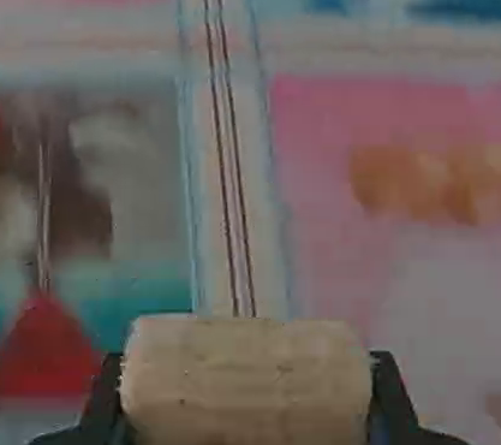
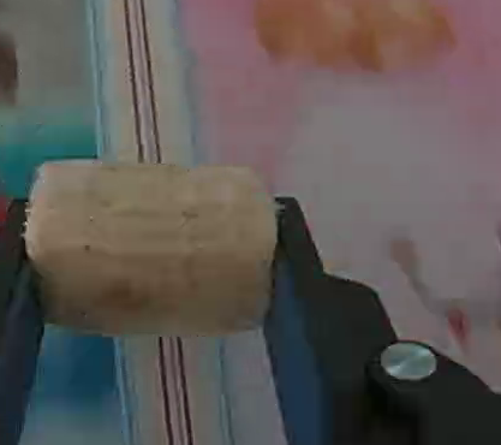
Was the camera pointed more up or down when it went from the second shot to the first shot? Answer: Up.
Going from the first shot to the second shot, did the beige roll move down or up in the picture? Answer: Up.
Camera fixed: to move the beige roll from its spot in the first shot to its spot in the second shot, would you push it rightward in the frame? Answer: No.
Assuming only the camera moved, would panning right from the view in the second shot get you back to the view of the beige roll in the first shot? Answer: No.
